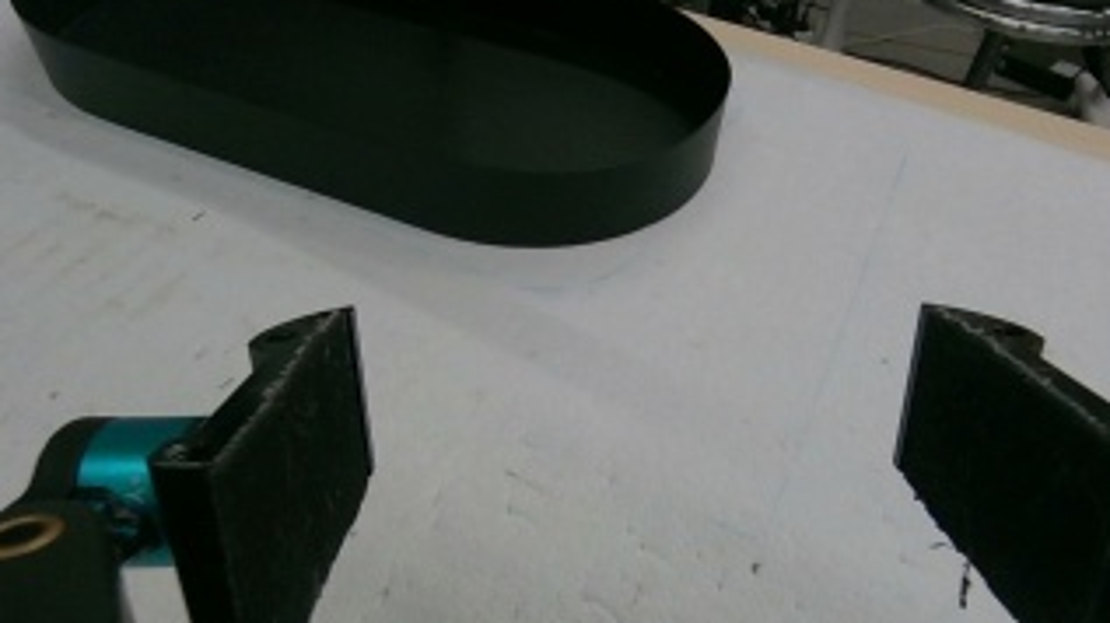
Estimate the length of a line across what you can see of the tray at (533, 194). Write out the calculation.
Physical size ≈ 24.7 cm
Edge pixels: (85, 112), (723, 112)
Size in pixels = 723 - 85 = 638 px
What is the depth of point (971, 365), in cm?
9.6
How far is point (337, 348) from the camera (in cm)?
10.1
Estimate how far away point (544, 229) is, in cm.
25.2
